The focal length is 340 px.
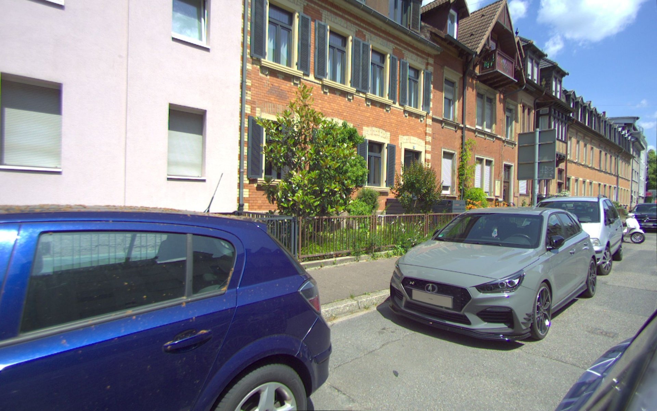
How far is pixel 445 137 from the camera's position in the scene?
15.5 metres

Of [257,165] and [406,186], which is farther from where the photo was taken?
[406,186]

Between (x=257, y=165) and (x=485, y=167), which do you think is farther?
(x=485, y=167)

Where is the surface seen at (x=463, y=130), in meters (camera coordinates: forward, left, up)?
(16.39, -6.70, 3.30)

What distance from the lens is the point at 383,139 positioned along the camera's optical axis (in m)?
12.8

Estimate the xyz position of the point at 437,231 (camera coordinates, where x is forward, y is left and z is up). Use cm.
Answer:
(549, -183, -47)

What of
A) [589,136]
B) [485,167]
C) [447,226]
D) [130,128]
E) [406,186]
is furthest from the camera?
[589,136]

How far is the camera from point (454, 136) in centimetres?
1586

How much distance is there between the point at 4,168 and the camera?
6.13 m

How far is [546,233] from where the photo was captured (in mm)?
4417

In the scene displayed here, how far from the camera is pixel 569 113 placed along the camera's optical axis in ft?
87.7

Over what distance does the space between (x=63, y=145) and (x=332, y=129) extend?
5394 millimetres

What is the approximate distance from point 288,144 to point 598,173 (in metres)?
37.3

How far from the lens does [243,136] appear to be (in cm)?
893

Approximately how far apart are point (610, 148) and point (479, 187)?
30.3 m

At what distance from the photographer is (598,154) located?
33.0 metres

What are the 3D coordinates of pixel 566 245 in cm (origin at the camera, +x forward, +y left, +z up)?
(455, -325, -57)

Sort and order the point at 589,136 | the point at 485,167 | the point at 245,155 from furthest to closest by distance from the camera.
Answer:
the point at 589,136, the point at 485,167, the point at 245,155

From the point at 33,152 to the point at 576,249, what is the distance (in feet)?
31.1

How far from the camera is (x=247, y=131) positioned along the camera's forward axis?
29.9 ft

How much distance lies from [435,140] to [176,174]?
11.0 m

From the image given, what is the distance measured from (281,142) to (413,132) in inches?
296

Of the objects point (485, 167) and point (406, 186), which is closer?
point (406, 186)
